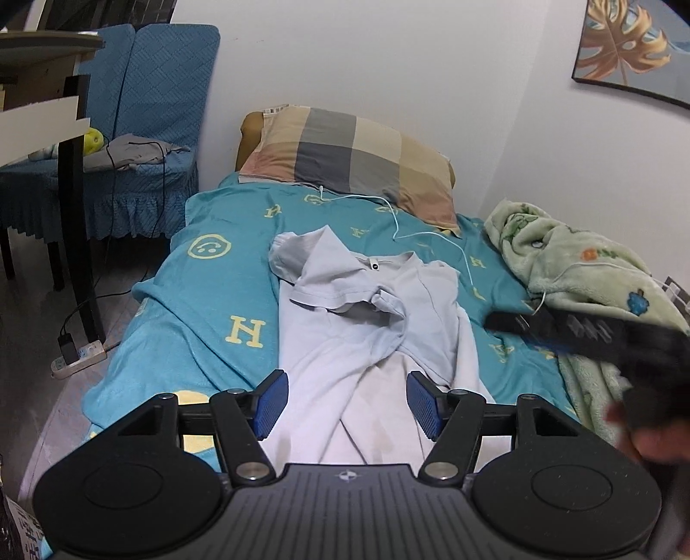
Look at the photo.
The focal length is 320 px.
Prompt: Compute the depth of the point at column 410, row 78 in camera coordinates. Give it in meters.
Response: About 1.047 meters.

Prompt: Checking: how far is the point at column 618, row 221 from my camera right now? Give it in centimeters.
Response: About 72.9 centimeters.

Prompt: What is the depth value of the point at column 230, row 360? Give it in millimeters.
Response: About 310 millimeters.

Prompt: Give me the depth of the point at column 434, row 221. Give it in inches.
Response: About 38.5 inches.

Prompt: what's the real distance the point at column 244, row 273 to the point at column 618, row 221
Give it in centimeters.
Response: About 106.7 centimeters.

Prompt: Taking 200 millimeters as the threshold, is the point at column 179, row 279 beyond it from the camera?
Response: Yep.

